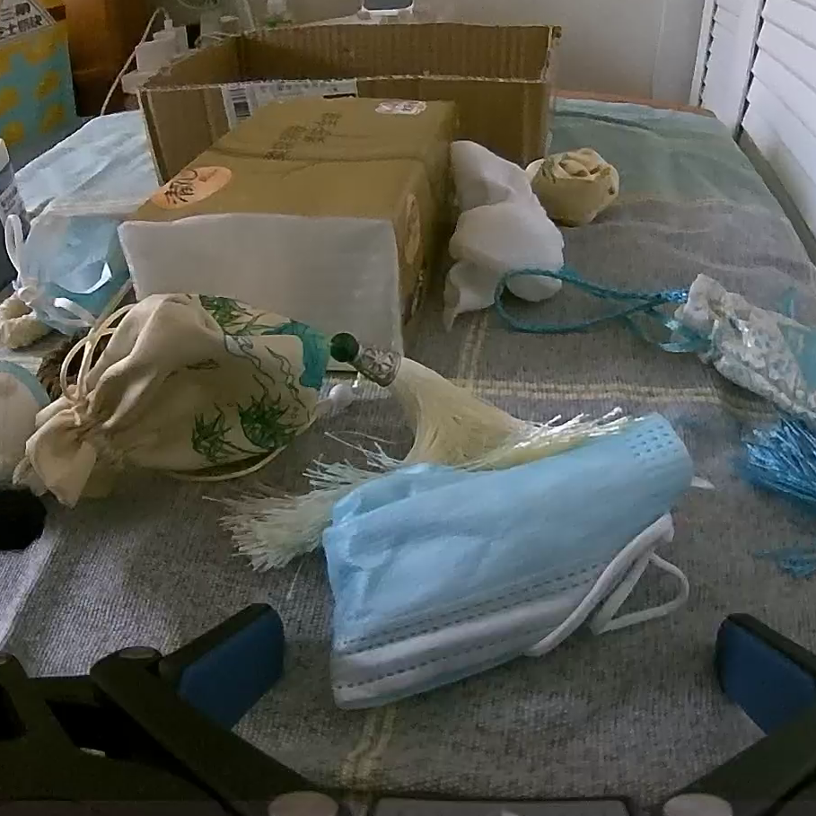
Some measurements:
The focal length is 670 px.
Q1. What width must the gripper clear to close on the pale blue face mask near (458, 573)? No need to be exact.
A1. 0.04m

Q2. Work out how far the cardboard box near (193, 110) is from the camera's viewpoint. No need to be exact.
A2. 0.29m

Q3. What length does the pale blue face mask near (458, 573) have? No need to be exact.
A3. 0.07m

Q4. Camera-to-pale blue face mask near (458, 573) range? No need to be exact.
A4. 0.13m

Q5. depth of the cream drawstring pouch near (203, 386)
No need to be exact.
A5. 0.16m

